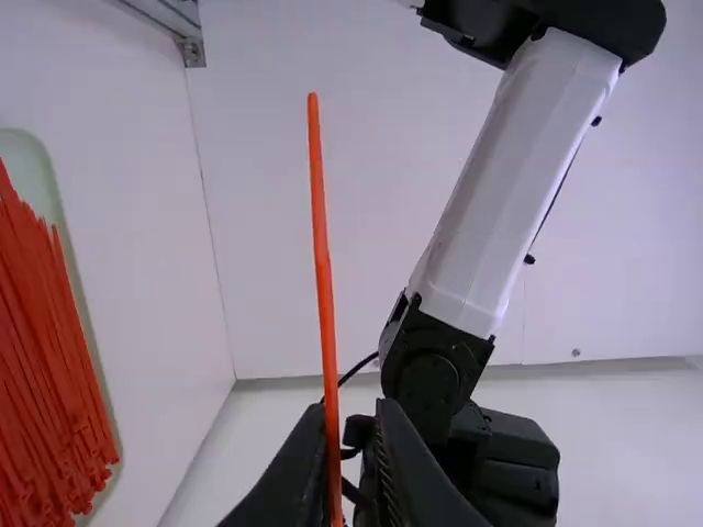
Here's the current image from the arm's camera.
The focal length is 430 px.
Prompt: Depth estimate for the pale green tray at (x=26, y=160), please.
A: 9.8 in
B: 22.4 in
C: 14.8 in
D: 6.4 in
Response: C

